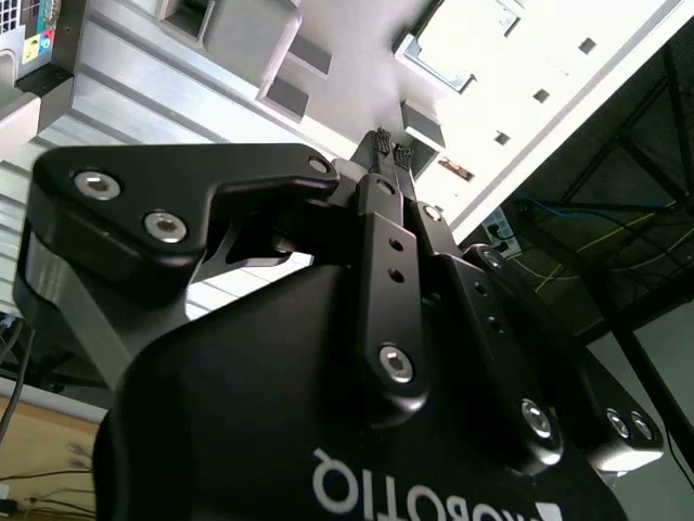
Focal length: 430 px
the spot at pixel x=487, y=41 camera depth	0.276 m
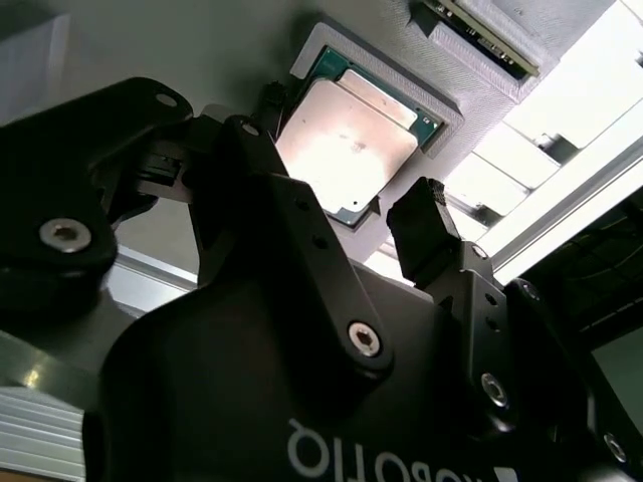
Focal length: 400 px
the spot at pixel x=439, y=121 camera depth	0.137 m
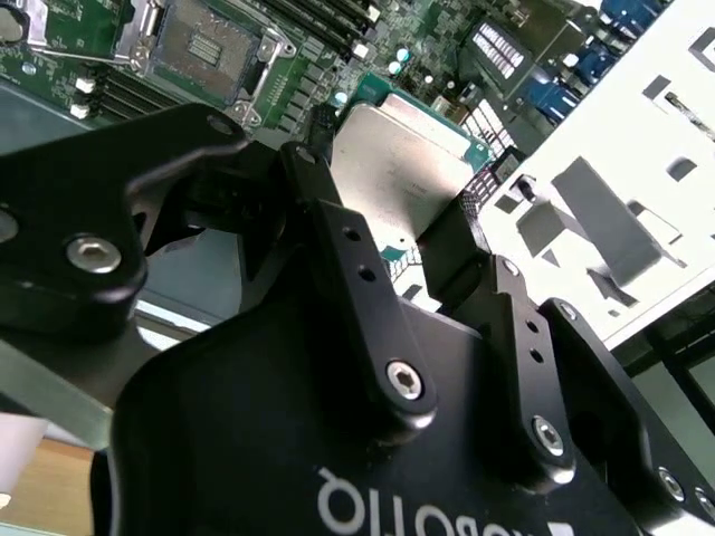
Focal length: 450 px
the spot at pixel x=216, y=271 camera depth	0.261 m
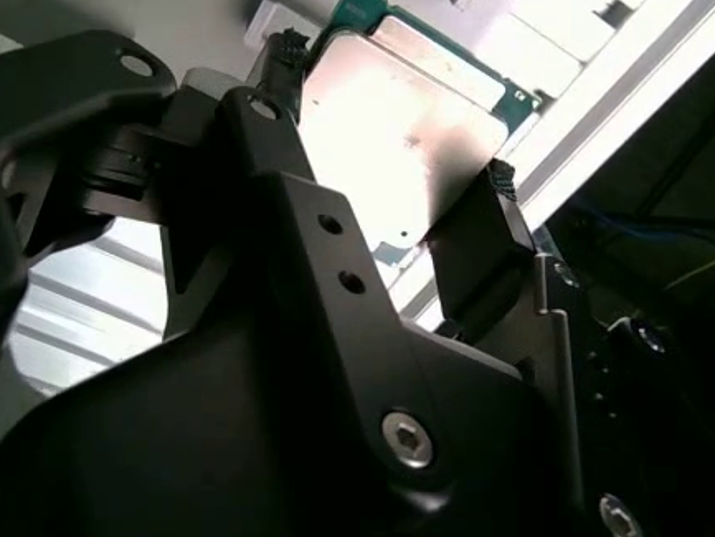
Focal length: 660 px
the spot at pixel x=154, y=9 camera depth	0.226 m
